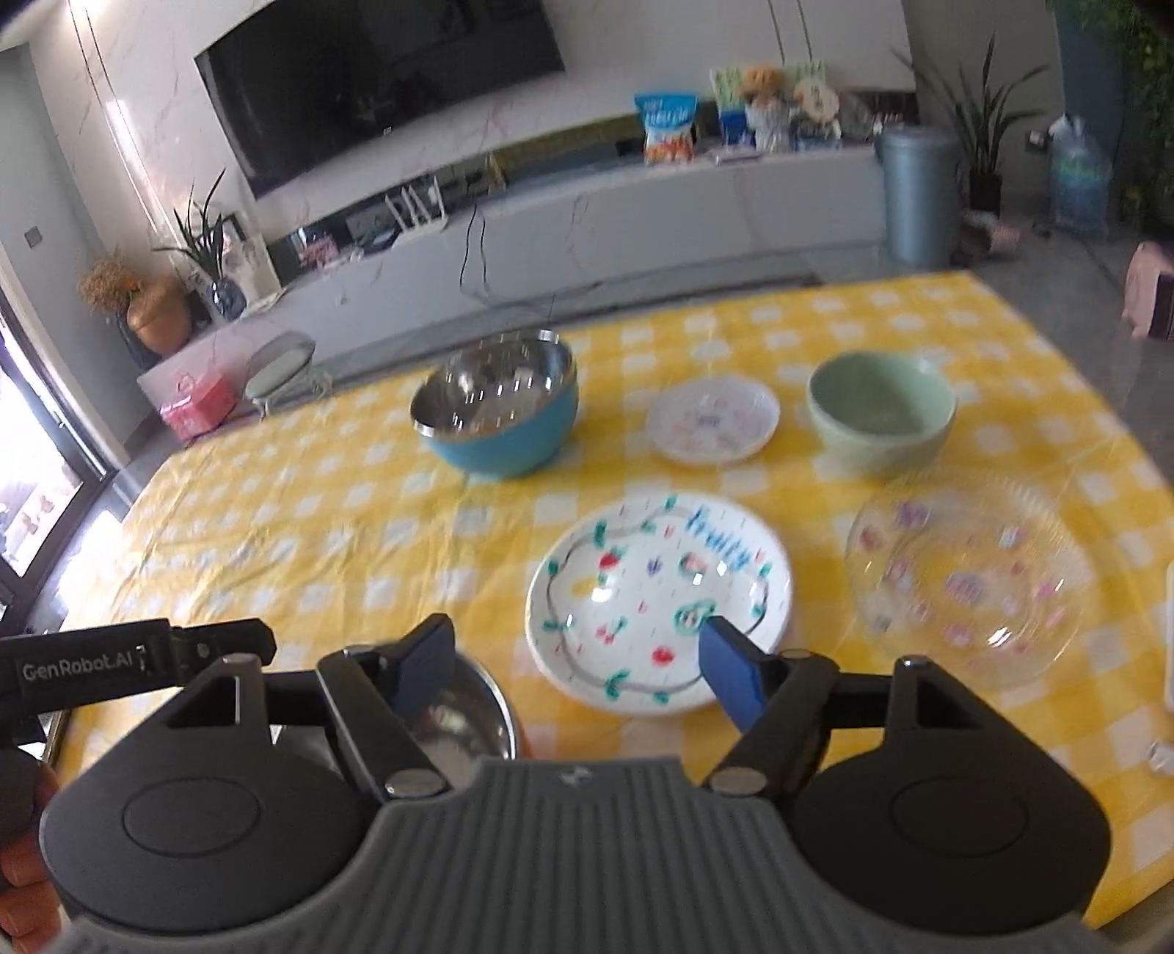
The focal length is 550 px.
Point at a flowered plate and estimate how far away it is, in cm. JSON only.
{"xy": [621, 597], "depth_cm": 30.5}
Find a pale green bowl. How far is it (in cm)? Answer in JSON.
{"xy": [882, 412], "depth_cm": 33.0}
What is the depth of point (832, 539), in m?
0.296
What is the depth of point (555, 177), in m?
1.632
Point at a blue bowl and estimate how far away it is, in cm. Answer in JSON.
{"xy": [458, 409], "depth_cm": 42.1}
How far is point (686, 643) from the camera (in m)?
0.273
